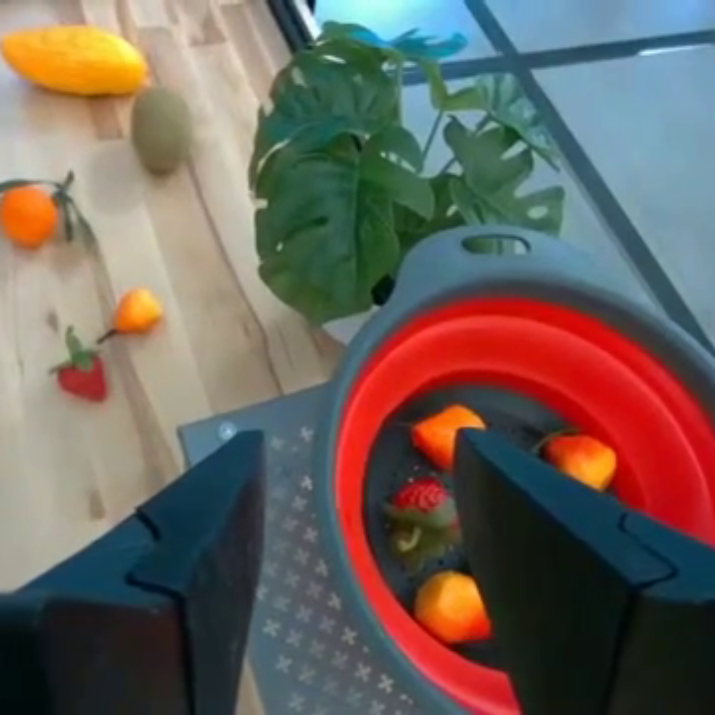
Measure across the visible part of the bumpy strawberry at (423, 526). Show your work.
Physical size ~ 3.5 cm
Edge pixels: (403, 489), (440, 555)
Size in pixels = sqrt((440 - 403)**2 + (555 - 489)**2) = 76 px
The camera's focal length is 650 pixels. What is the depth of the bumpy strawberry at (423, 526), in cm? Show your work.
Distance = focal length * physical size / size in pixels = 650 * 3.5 / 76 = 29.9 cm
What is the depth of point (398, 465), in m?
0.319
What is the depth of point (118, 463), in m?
0.443
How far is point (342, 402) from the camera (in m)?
0.251
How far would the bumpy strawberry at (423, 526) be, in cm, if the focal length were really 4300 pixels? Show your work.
Distance = focal length * physical size / size in pixels = 4300 * 3.5 / 76 = 198.0 cm
